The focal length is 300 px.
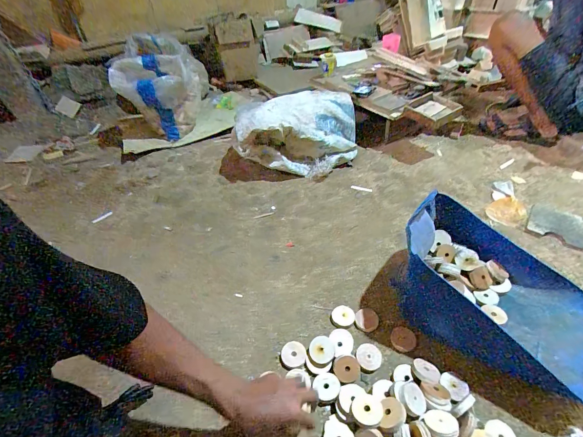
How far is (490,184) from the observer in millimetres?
994

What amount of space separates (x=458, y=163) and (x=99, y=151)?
144.4 centimetres

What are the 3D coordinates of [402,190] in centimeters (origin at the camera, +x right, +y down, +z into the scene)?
(36.8, -9.1, 100.3)

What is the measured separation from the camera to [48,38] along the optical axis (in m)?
1.12

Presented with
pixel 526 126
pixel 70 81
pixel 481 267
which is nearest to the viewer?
pixel 481 267

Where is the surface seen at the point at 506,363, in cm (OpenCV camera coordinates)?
(38.0, 25.6, 53.3)

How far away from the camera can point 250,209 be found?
3.224 ft

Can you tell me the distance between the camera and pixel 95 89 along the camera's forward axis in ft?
4.30

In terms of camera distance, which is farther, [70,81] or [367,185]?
[70,81]

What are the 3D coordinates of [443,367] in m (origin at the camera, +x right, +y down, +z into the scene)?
(0.294, 0.288, 0.583)

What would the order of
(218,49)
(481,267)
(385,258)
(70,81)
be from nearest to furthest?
(481,267)
(385,258)
(70,81)
(218,49)

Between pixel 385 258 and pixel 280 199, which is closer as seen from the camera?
pixel 385 258

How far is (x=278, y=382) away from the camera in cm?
45.3

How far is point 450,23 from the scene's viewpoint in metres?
1.82

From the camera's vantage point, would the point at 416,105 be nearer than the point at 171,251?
No

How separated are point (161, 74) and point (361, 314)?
1102 millimetres

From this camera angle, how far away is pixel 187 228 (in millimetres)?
933

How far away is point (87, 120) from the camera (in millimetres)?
1414

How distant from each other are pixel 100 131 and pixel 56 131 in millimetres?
175

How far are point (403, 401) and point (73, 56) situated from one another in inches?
61.53

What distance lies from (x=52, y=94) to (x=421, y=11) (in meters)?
1.86

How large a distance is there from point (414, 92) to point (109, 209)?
1.19 m

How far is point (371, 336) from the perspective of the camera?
65.5 cm
